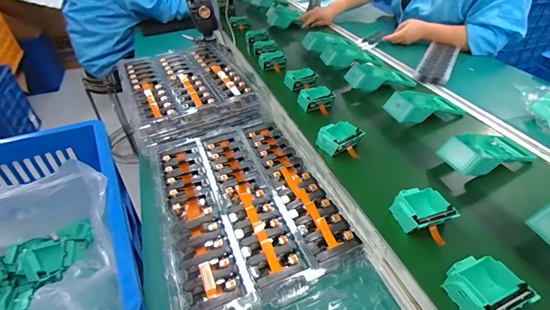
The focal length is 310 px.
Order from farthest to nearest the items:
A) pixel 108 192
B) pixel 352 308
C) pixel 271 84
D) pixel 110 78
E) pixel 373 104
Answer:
1. pixel 110 78
2. pixel 271 84
3. pixel 373 104
4. pixel 108 192
5. pixel 352 308

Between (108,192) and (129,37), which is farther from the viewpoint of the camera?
(129,37)

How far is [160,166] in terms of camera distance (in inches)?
22.75

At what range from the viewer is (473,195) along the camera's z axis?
0.540 meters

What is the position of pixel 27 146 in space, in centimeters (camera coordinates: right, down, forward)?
(-47.8, -1.5, 65.0)

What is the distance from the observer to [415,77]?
901 mm

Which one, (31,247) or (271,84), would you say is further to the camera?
(271,84)

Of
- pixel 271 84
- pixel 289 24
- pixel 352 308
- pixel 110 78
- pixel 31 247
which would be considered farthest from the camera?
pixel 110 78

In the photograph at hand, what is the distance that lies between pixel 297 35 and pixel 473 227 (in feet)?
3.499

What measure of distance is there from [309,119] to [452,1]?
0.775 metres

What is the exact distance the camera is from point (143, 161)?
2.021 feet

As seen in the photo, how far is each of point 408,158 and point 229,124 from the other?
1.259 feet

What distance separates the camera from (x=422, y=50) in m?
1.092

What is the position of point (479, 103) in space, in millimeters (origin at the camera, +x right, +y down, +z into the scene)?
(590, -146, 867)

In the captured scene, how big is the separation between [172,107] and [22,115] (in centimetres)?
179.8

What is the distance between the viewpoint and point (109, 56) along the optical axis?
145.0cm

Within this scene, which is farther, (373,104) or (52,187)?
(373,104)

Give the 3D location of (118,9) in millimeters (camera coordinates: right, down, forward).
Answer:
(-631, -589, 1363)

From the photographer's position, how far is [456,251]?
44.6cm

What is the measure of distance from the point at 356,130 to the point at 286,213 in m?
0.266

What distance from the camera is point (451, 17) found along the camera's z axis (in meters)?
1.109

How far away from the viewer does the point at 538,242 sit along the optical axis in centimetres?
45.1

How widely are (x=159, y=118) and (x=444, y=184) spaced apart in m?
0.559
